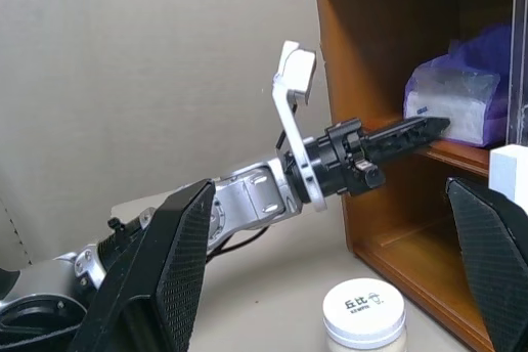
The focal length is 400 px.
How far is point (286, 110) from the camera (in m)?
0.314
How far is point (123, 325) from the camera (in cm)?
6.5
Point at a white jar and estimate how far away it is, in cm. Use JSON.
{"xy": [363, 310], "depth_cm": 24.4}
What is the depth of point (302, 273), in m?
0.417
